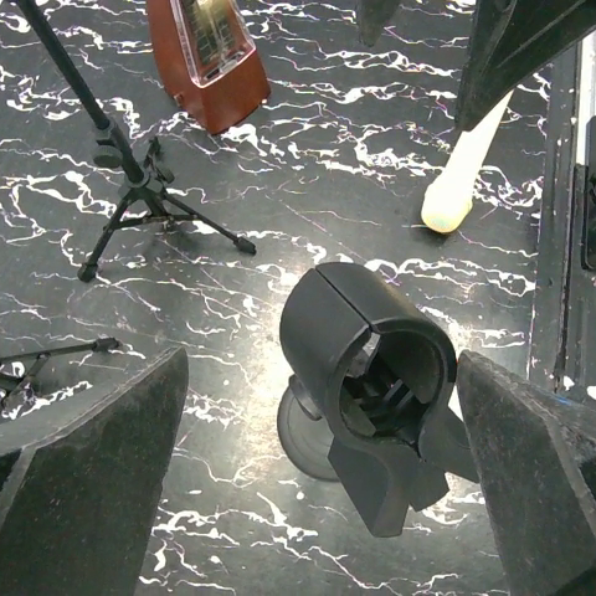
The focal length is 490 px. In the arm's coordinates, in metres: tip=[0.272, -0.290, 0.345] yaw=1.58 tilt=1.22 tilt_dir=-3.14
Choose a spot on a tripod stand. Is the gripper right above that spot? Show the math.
Tripod stand: pixel (147, 179)
Going straight down, the gripper lands at: (319, 440)
Error right in the image ≈ -0.159 m
Error up in the image ≈ 0.220 m
Image right, in the arm's axes = (cos(yaw), sin(yaw)) = (cos(1.58), sin(1.58)) = (-0.009, 1.000)
Image up, in the arm's axes = (-sin(yaw), cos(yaw)) = (-1.000, -0.009)
Move = error right × image right + error up × image up = -0.159 × (-0.009, 1.000) + 0.220 × (-1.000, -0.009) = (-0.219, -0.161) m
Target = tip + move = (0.272, -0.290) + (-0.219, -0.161) = (0.053, -0.451) m
Length of the move = √((-0.219)² + (-0.161)²) = 0.272 m
Lined up (within 0.02 m)? 0.272 ≥ 0.02, so no
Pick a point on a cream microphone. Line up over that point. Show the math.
Cream microphone: pixel (448, 195)
Going straight down, the gripper lands at: (319, 440)
Error right in the image ≈ 0.128 m
Error up in the image ≈ 0.234 m
Image right, in the arm's axes = (cos(yaw), sin(yaw)) = (cos(1.58), sin(1.58)) = (-0.009, 1.000)
Image up, in the arm's axes = (-sin(yaw), cos(yaw)) = (-1.000, -0.009)
Move = error right × image right + error up × image up = 0.128 × (-0.009, 1.000) + 0.234 × (-1.000, -0.009) = (-0.235, 0.126) m
Target = tip + move = (0.272, -0.290) + (-0.235, 0.126) = (0.037, -0.164) m
Length of the move = √((-0.235)² + 0.126²) = 0.267 m
Already lined up (within 0.02 m)? 0.267 ≥ 0.02, so no
